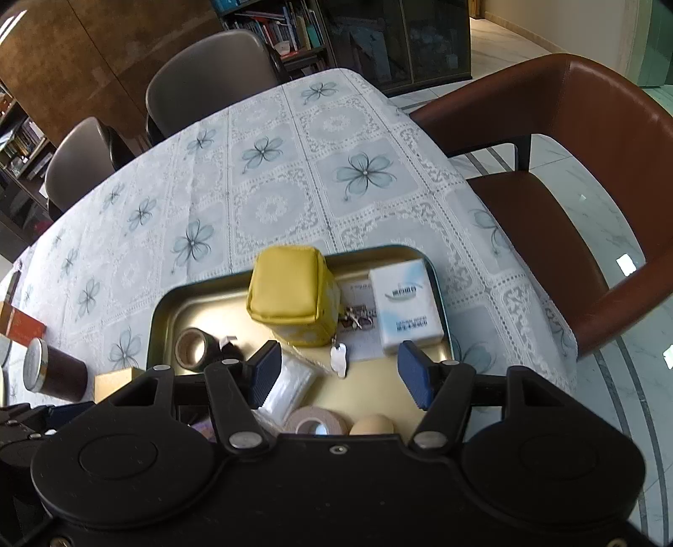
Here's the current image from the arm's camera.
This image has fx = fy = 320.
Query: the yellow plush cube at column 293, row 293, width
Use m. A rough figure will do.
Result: About 0.08 metres across.
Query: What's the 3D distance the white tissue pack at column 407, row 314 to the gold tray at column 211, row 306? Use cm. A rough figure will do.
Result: About 22 centimetres, straight-line.
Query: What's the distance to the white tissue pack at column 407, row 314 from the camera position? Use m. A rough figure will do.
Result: About 0.26 metres.
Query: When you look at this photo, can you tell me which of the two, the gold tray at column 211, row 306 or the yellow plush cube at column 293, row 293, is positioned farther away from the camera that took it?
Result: The gold tray is the farther one.
